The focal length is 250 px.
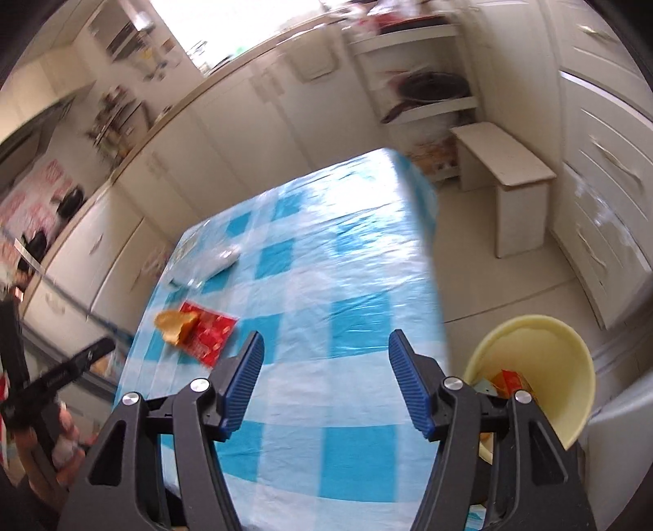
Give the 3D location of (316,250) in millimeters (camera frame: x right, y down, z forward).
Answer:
(-12, -27, 290)

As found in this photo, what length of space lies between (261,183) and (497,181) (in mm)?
1056

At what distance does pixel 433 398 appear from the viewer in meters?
0.071

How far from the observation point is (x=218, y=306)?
310 mm

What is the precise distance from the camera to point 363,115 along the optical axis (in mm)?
899

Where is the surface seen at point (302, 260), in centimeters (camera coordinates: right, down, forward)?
(-2.9, -1.6, 29.2)

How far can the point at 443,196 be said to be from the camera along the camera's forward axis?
85.5 centimetres

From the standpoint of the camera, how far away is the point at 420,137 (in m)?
0.784

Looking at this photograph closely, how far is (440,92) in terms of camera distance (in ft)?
2.115

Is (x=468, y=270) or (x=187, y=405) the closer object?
(x=187, y=405)

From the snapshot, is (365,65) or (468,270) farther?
(365,65)

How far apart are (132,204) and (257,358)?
1.715 m

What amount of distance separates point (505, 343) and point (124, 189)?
1.849 m

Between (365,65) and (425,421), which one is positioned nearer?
(425,421)

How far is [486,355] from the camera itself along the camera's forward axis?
30.6cm

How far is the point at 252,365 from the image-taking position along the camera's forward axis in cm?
10.2

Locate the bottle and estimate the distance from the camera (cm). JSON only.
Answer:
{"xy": [216, 258], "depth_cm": 32.1}

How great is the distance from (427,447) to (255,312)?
0.719ft
